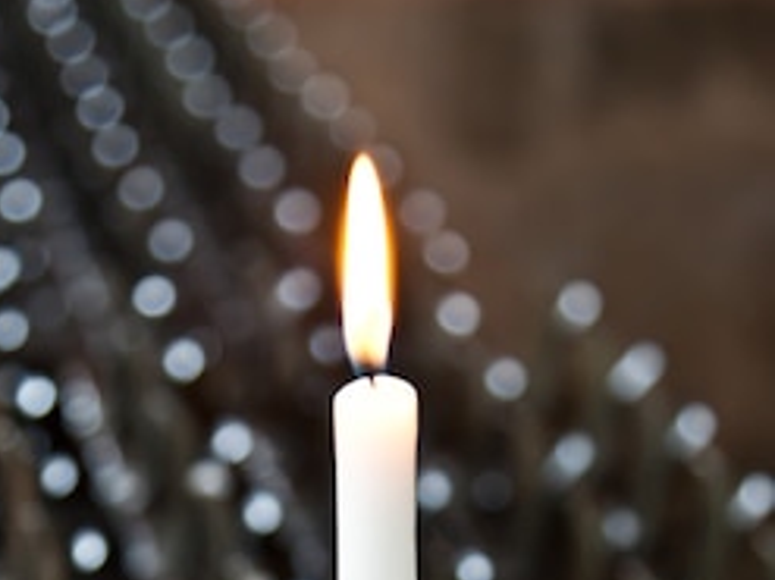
So how far away from us is the candle flame in this picture? A rough figure will do. -> 29 inches.
